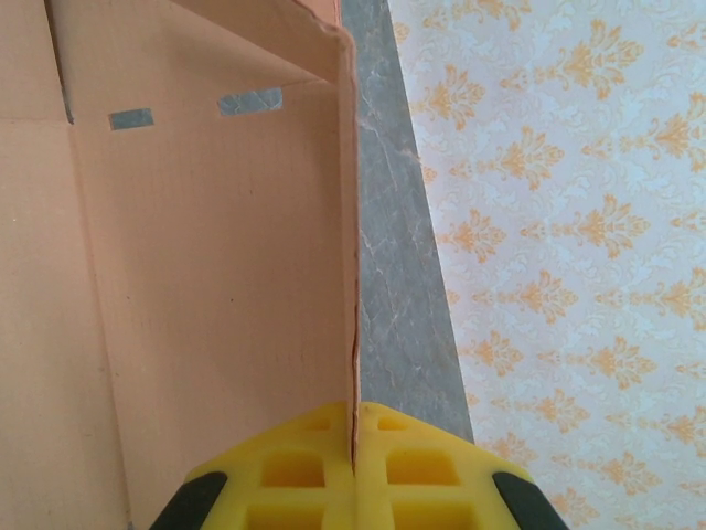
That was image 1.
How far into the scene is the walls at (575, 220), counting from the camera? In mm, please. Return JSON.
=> {"estimate_mm": 402}
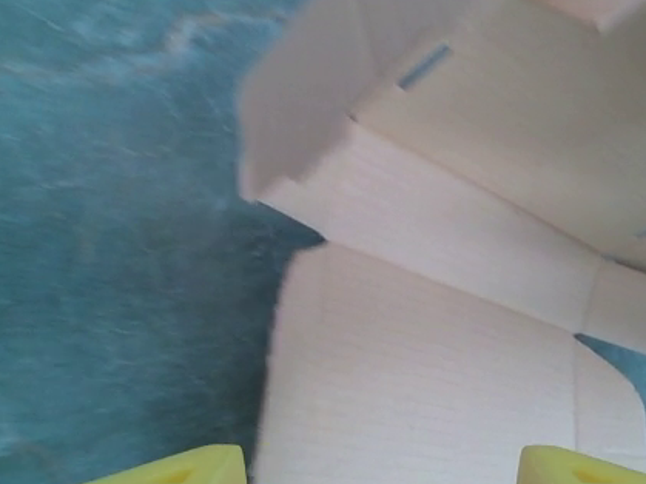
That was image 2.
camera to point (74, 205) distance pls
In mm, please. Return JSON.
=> {"estimate_mm": 181}
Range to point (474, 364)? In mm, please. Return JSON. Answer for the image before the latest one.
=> {"estimate_mm": 520}
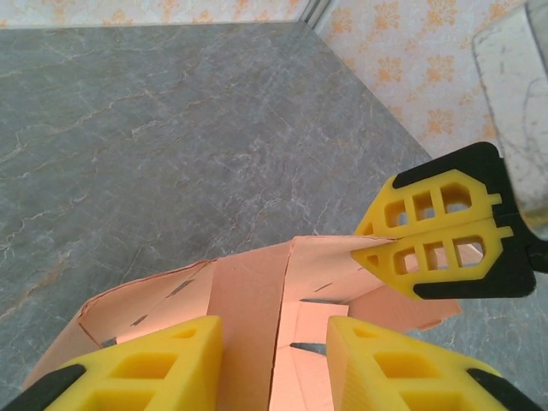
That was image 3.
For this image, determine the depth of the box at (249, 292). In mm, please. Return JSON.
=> {"estimate_mm": 95}
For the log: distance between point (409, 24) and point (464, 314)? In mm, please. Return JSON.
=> {"estimate_mm": 502}
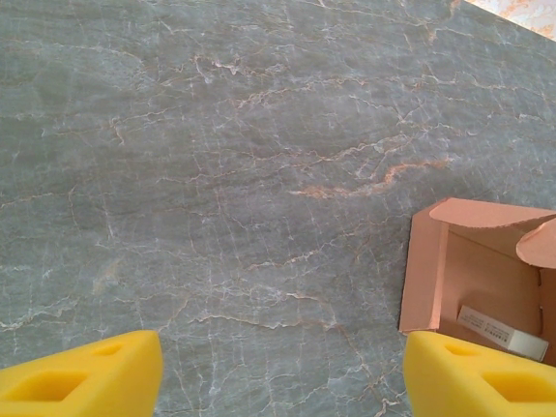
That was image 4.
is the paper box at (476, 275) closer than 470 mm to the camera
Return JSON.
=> {"estimate": true}
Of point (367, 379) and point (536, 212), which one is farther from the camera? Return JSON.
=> {"estimate": "point (367, 379)"}
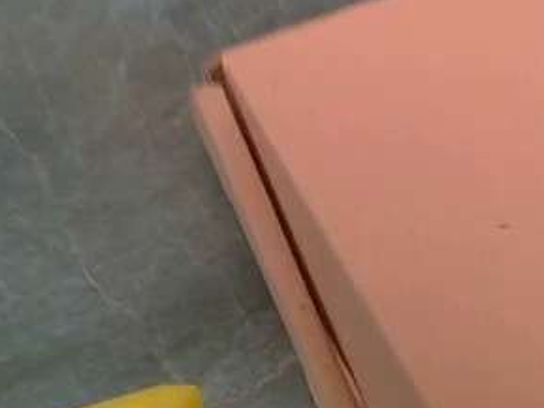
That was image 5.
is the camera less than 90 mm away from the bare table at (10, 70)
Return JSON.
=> {"estimate": false}
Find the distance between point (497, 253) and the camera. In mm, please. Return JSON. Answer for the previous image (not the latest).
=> {"estimate_mm": 351}
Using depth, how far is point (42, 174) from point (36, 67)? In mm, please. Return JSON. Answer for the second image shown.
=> {"estimate_mm": 36}
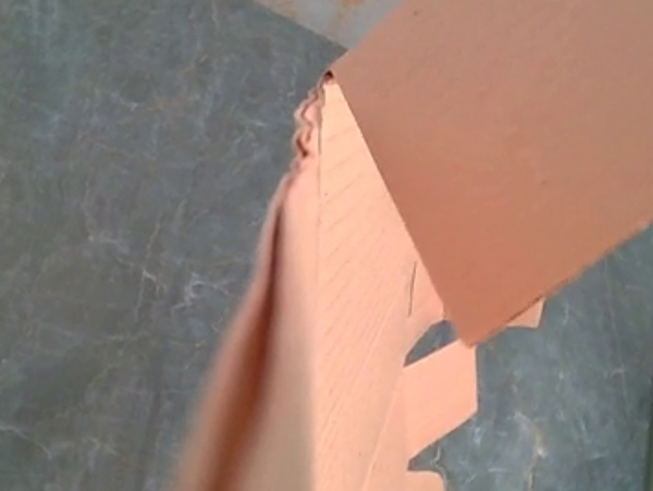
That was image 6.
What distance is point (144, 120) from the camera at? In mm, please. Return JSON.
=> {"estimate_mm": 568}
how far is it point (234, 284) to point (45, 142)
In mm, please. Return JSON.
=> {"estimate_mm": 175}
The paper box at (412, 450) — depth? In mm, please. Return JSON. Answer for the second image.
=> {"estimate_mm": 199}
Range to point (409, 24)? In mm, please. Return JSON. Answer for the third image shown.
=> {"estimate_mm": 605}
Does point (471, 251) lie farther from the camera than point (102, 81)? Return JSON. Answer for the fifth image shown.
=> {"estimate": false}
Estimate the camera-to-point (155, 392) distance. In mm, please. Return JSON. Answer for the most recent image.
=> {"estimate_mm": 414}
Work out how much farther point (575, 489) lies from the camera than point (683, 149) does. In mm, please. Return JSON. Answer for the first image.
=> {"estimate_mm": 172}
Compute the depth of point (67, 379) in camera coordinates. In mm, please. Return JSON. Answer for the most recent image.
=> {"estimate_mm": 401}
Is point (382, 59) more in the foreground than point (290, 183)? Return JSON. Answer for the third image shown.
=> {"estimate": false}
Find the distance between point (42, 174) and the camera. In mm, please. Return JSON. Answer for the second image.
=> {"estimate_mm": 179}
